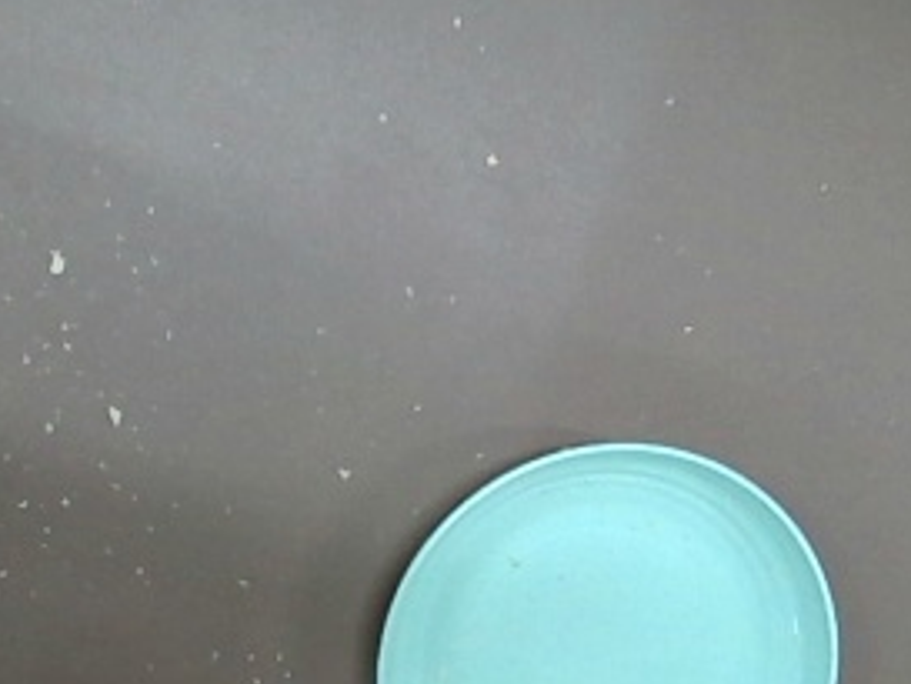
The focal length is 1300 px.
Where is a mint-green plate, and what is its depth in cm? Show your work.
Location: (612, 632)
Edge pixels: (378, 668), (835, 668)
Span in the image = 835 - 378 = 457 px
True span ≈ 20.0 cm
Depth = focal length · true span / span in the image = 1300 · 20.0 / 457 = 56.9 cm
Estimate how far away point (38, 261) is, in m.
0.522
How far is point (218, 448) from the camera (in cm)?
54.1
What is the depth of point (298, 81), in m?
0.518
